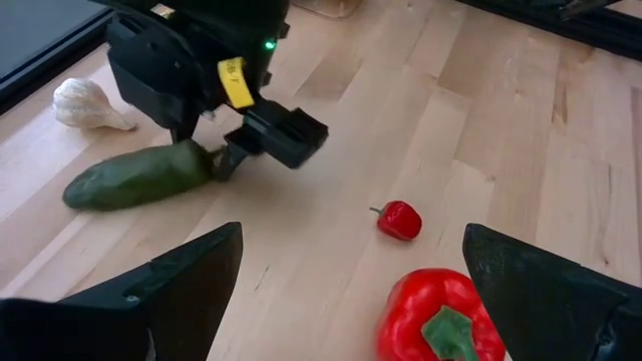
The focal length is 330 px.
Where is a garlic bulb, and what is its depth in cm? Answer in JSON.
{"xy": [85, 111], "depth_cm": 29.7}
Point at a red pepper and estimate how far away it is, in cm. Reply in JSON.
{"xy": [399, 220], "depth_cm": 27.6}
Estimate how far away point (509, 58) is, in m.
0.436
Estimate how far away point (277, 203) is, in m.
0.298
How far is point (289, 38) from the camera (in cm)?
42.1
